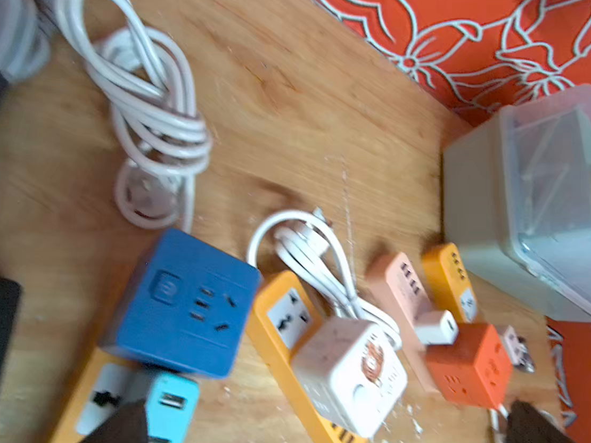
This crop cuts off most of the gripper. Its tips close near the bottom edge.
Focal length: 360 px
**Side offset from my fingertips to the power strip at (285, 320) (cm)? Leave out the unit. Positive means left.**
+2.9

**Need depth of the power strip at (285, 320) from the camera. Answer in cm. Leave out the unit.**
29.3

**Approach-axis distance from fingertips to the blue cube socket at (186, 302), please. Answer in cm. Leave out the unit.**
8.3

**how much do we shift the wrist sideways to center the fingers on the blue cube socket at (186, 302)
Answer in cm. Leave out the unit. Positive means left.**
+6.9

